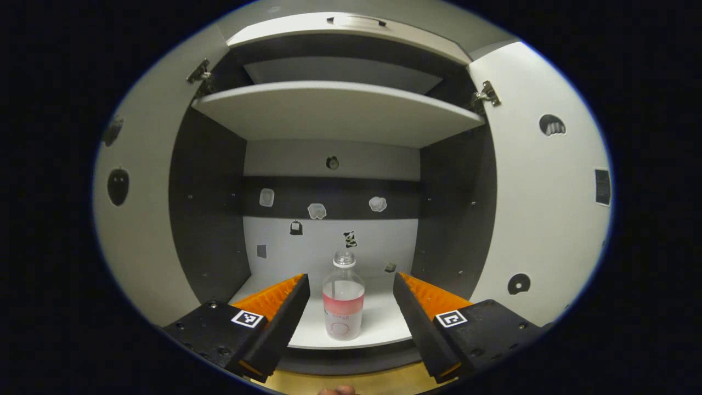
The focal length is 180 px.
Where along the depth axis is the surface at (262, 242), counting from the camera? Round it.
42 cm

Where along the depth axis is the surface at (323, 142), counting from the camera? Round it.
42 cm

Where along the depth axis is the surface at (221, 141), counting from the camera? Round it.
27 cm

Where along the depth axis is the surface at (487, 225), counting from the camera? Round it.
22 cm

Where along the depth axis is the surface at (469, 131), counting from the camera? Round it.
26 cm

